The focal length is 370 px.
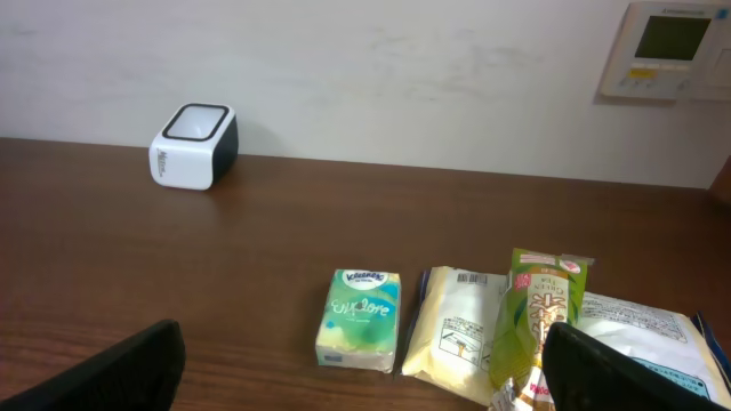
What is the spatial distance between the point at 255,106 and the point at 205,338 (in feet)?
1.32

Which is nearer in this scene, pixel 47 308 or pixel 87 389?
pixel 87 389

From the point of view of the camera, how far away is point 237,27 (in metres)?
0.54

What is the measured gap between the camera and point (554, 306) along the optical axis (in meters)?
0.24

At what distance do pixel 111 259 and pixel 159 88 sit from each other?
0.33 meters

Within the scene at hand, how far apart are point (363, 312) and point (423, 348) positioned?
52mm

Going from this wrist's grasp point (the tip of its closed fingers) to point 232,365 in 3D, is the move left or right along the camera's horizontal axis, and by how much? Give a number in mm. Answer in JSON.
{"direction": "left", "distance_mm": 98}

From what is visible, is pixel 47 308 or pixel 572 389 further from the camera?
pixel 47 308

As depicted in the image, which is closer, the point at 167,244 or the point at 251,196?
the point at 167,244

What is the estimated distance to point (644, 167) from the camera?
61.2 centimetres

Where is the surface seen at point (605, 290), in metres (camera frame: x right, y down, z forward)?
(0.254, 0.090, 0.383)

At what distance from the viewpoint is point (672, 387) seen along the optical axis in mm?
62

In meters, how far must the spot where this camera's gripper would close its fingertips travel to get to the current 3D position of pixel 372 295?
0.18

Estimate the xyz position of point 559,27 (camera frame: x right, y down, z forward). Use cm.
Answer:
(27.7, -24.8, 51.7)

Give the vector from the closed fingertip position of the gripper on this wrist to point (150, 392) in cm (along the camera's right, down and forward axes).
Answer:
(-4.7, 0.7, -1.3)

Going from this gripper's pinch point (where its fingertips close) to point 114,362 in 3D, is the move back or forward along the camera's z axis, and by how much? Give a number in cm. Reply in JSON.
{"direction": "back", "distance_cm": 2.5}

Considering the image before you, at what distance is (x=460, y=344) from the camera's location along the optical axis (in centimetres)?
26.8

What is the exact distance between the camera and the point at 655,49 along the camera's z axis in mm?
514

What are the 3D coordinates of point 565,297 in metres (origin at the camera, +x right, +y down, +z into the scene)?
(0.136, 0.062, 0.246)

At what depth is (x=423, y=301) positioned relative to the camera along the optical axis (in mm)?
320

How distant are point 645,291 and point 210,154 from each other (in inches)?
21.03

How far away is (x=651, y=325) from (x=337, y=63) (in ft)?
1.59

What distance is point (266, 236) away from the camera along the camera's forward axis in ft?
1.41

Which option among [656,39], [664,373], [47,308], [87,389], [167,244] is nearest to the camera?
[87,389]

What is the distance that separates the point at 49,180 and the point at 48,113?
18.4 cm

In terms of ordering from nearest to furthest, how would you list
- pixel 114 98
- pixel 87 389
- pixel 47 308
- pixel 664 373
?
1. pixel 87 389
2. pixel 664 373
3. pixel 47 308
4. pixel 114 98

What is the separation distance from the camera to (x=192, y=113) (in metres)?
0.55
